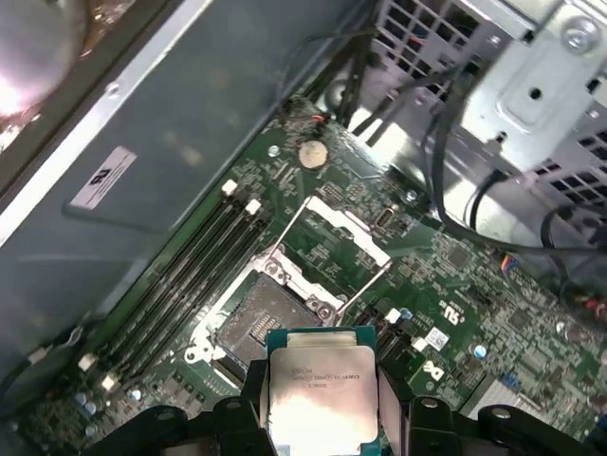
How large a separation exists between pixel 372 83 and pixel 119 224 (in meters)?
0.207

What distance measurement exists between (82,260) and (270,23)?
0.147 metres

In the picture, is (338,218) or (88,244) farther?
(338,218)

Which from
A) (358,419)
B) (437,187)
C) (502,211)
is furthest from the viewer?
(502,211)

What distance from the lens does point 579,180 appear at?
24.3 centimetres

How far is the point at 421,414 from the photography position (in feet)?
0.345

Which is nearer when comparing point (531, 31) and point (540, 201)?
point (531, 31)

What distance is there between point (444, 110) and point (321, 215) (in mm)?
103

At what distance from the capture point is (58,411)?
0.257 meters

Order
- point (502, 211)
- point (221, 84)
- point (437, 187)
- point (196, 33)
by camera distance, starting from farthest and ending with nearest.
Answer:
1. point (502, 211)
2. point (437, 187)
3. point (221, 84)
4. point (196, 33)

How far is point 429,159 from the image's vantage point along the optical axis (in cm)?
27.7

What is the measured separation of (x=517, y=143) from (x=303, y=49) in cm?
13.6

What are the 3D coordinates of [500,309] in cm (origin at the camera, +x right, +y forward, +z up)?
(13.6, 25.5, -5.3)

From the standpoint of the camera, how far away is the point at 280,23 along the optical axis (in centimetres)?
18.4

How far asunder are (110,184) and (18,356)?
0.394 feet

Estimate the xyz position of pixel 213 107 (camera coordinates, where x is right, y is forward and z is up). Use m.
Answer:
(-0.044, 0.190, 0.063)

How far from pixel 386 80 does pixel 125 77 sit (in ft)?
0.714

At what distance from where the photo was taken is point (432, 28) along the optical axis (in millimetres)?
220

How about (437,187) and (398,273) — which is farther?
(398,273)

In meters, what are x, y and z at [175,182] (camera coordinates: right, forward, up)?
(-0.072, 0.216, 0.028)

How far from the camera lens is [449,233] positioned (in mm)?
260

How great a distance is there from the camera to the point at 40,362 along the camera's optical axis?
22.2 centimetres

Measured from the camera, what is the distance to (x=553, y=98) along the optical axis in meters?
0.182
